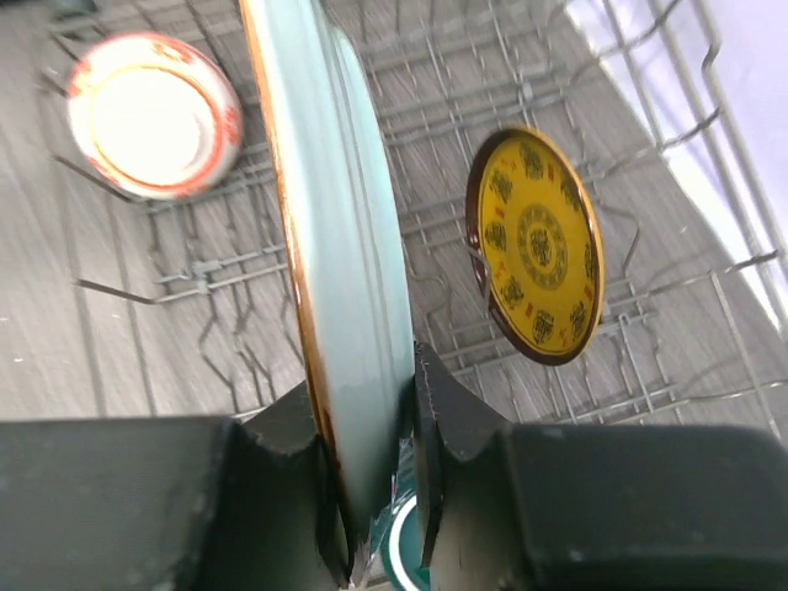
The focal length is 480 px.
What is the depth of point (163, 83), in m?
0.300
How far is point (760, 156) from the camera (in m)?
0.356
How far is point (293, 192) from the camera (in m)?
0.077
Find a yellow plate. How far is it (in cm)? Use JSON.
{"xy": [532, 224], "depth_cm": 30.6}
